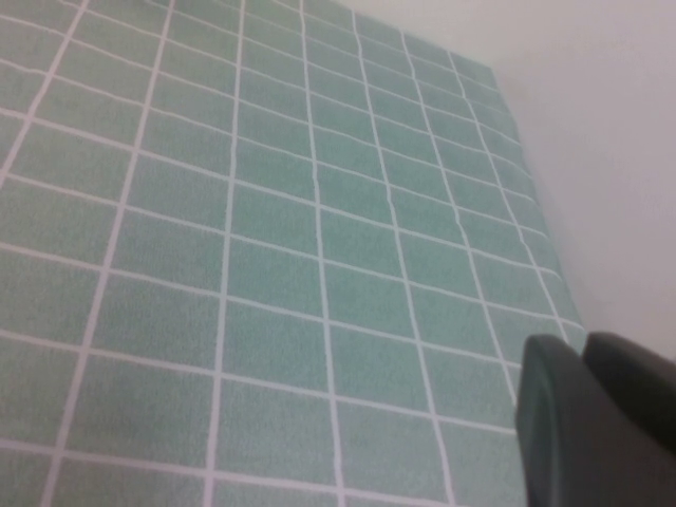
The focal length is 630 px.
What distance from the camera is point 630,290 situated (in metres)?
0.52

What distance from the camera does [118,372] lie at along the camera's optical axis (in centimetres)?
22.3

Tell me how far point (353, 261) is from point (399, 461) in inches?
4.33

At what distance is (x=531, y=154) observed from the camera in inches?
22.62

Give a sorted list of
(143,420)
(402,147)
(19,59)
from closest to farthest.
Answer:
(143,420), (19,59), (402,147)

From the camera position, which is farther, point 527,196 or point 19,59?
point 527,196

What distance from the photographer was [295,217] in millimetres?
332

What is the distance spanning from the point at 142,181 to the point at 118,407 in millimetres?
117

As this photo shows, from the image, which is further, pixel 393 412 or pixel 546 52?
pixel 546 52

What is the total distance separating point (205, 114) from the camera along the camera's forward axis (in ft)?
1.17

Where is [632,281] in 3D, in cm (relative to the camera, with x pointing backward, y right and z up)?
(-51.7, 24.4, -1.7)

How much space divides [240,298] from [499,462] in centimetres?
13.5

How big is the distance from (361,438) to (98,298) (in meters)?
0.12

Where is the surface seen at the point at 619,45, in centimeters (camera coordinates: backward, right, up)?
(-51.9, 23.5, 17.4)

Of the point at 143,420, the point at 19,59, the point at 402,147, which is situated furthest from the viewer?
the point at 402,147

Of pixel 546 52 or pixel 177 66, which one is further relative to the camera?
pixel 546 52

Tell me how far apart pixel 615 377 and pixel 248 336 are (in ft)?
0.60

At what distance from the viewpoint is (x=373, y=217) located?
1.210 ft

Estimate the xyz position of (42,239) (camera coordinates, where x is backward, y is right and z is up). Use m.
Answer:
(-0.246, -0.110, 0.008)

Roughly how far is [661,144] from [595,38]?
110 millimetres

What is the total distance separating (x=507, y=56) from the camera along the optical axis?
1.927ft

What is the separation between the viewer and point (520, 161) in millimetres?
533

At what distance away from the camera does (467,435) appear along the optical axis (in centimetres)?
28.5
